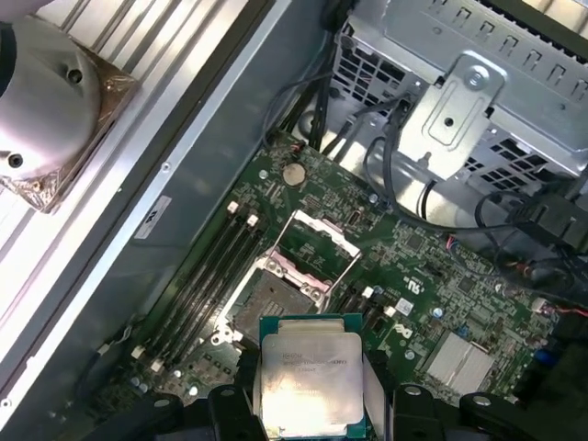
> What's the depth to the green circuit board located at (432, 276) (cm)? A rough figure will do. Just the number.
32
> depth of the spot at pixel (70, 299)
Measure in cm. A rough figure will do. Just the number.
18
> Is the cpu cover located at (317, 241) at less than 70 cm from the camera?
Yes
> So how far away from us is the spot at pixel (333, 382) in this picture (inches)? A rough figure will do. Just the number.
6
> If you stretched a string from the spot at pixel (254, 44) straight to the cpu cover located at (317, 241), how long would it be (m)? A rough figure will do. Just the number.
0.18
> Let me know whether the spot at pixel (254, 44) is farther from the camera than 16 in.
No
